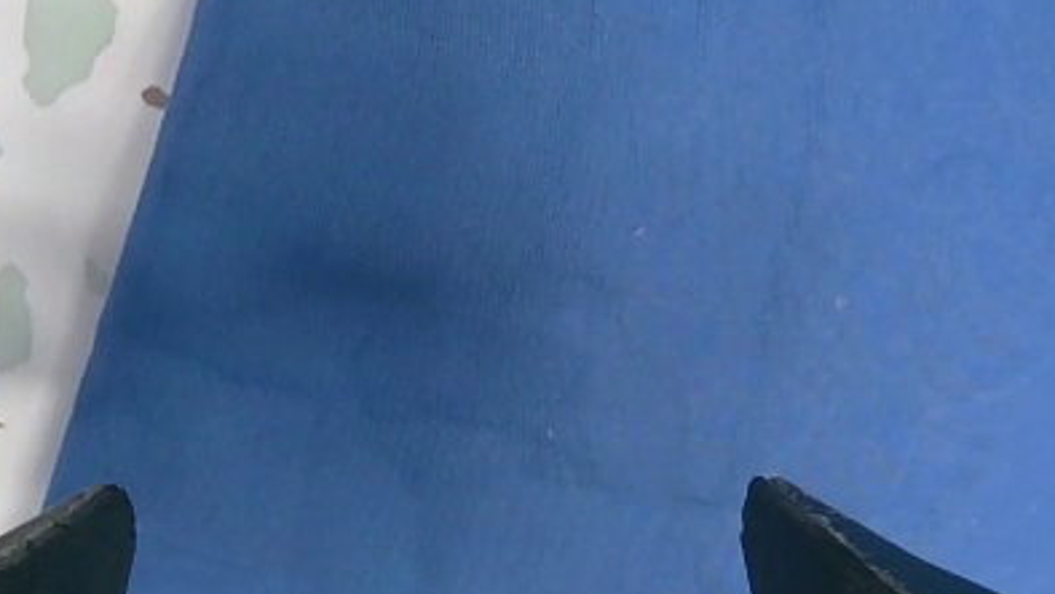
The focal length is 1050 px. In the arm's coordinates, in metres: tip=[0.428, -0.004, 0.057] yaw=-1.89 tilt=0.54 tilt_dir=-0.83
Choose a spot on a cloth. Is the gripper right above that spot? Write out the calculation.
Cloth: at (726, 78)
Where the gripper would land: (384, 383)
Error right in the picture ≈ 0.061 m
Error up in the picture ≈ 0.051 m
Picture right, in the arm's axes = (cos(yaw), sin(yaw)) = (cos(-1.89), sin(-1.89)) = (-0.314, -0.949)
Picture up, in the arm's axes = (-sin(yaw), cos(yaw)) = (0.949, -0.314)
Move = error right × picture right + error up × picture up = 0.061 × (-0.314, -0.949) + 0.051 × (0.949, -0.314) = (0.029, -0.074) m
New position = tip + move = (0.428, -0.004) + (0.029, -0.074) = (0.457, -0.078) m
Distance to move = √(0.029² + (-0.074)²) = 0.079 m
Lined up (within 0.02 m)? 0.079 ≥ 0.02, so no
